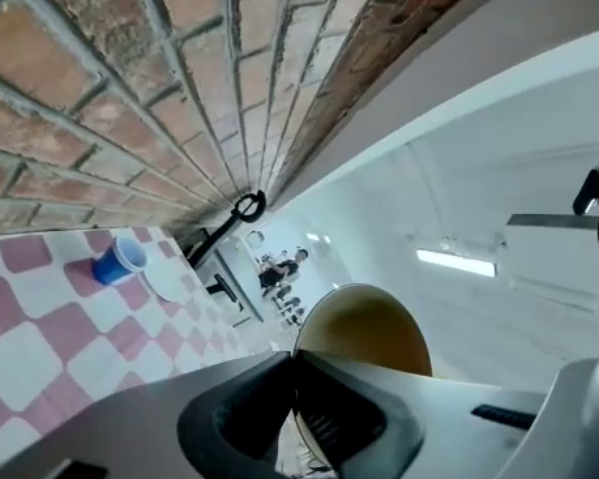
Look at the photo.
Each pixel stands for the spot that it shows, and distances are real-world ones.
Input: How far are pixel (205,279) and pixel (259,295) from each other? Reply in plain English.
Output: Taking depth into account, pixel (205,279) and pixel (259,295) are 0.65 metres apart.
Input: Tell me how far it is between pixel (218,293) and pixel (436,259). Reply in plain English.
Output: Pixel (436,259) lies at a distance from pixel (218,293) of about 2.76 metres.
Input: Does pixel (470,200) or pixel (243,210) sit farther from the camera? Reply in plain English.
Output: Comparing pixel (243,210) and pixel (470,200), the more distant object is pixel (470,200).
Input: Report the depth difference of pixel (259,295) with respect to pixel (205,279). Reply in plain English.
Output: The front-to-back separation from pixel (205,279) back to pixel (259,295) is 0.53 metres.
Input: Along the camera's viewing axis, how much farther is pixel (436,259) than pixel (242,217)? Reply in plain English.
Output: With pixel (242,217) set to zero depth, pixel (436,259) sits at 1.60 metres.
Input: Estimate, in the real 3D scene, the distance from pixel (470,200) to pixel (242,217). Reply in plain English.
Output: The Euclidean distance from pixel (470,200) to pixel (242,217) measures 2.20 metres.
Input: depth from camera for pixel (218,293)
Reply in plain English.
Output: The range from the camera to pixel (218,293) is 1.38 metres.
